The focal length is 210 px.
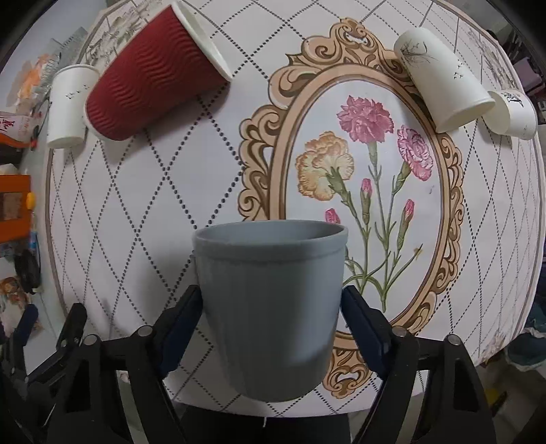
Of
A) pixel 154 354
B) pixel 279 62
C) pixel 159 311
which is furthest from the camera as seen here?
pixel 159 311

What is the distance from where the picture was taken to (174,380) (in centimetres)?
18.6

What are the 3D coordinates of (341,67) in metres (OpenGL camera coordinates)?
(0.060, 0.142, -0.133)

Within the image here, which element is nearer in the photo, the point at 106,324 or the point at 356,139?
the point at 356,139

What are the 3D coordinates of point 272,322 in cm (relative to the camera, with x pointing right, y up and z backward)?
(0.0, -3.7, -8.1)

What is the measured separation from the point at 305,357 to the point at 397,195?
0.445 feet

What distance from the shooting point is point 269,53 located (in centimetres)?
13.6

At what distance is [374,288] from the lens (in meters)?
0.157

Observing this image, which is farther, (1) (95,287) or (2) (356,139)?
(1) (95,287)

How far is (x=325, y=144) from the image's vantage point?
14.5 cm

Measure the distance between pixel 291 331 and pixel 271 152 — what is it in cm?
12.1

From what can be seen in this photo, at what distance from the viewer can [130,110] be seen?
10.4 centimetres

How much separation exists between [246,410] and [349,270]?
0.205 m

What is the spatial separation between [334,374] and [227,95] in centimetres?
27.5

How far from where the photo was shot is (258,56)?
0.137m

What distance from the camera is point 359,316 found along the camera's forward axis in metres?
0.085

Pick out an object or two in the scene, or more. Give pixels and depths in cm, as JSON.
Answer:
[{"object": "red cup", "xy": [153, 73], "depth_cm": 8.6}, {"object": "grey mug", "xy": [272, 304], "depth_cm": 8.0}]

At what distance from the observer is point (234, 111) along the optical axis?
0.478 ft
